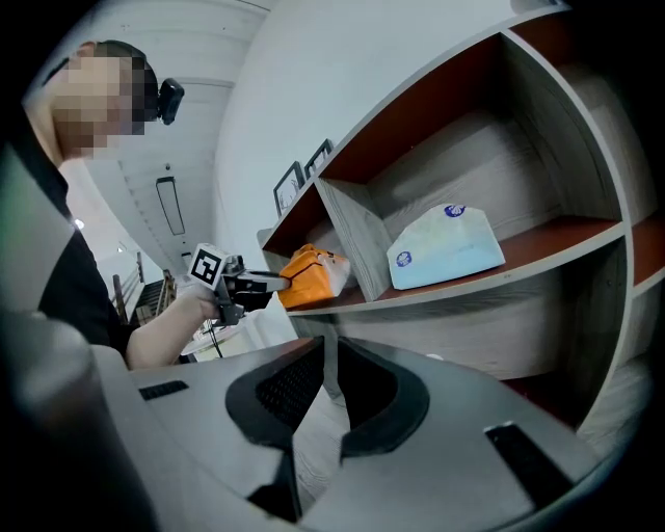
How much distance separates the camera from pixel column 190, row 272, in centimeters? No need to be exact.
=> Depth: 22 centimeters.
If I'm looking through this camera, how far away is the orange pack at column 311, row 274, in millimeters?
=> It's roughly 310 millimeters from the lens.
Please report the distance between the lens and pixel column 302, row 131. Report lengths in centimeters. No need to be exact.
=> It's roughly 37 centimeters from the lens.
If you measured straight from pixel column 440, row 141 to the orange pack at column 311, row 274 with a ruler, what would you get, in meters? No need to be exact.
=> Around 0.34 meters, point to point.
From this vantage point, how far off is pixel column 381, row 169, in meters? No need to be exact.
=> Pixel column 381, row 169 sits about 0.27 meters away.
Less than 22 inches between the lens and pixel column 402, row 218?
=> yes
